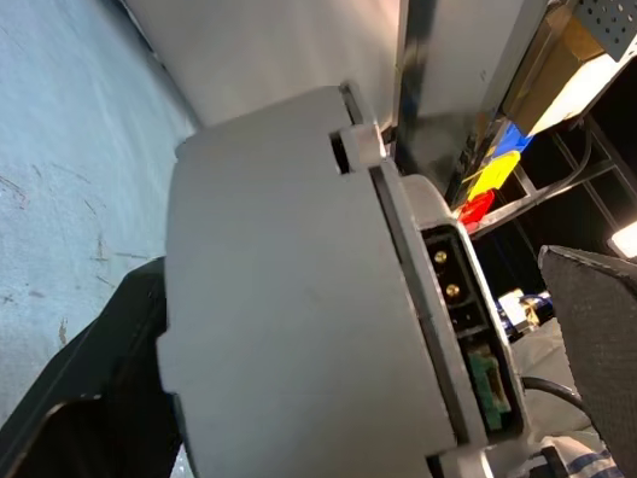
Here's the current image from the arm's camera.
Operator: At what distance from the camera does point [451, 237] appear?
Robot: 7.8 cm
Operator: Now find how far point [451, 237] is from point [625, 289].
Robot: 2.7 cm
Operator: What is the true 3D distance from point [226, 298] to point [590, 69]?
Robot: 88.8 cm
